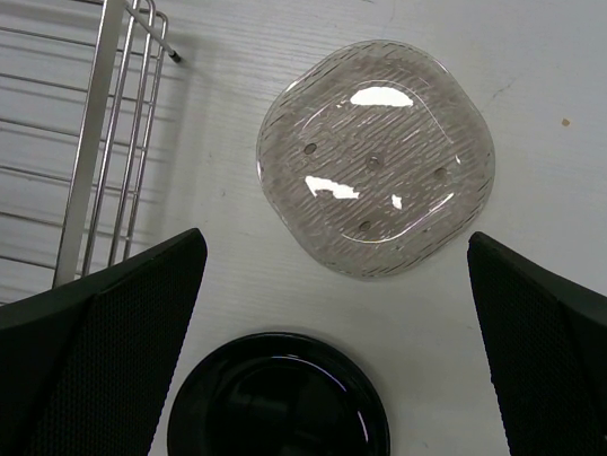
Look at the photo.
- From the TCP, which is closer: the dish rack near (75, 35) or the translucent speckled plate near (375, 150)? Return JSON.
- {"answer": "translucent speckled plate"}
